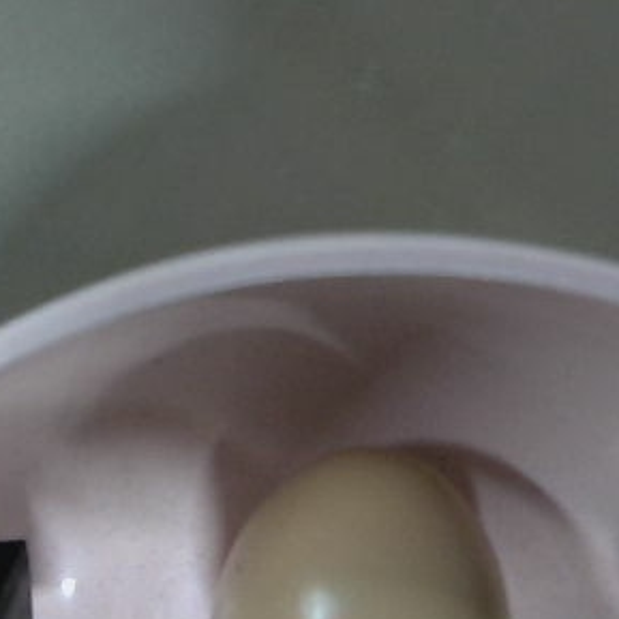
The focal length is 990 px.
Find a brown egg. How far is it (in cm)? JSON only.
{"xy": [360, 605], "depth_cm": 13.3}
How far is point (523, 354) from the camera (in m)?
0.150
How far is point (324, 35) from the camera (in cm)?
15.5
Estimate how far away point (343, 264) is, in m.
0.159
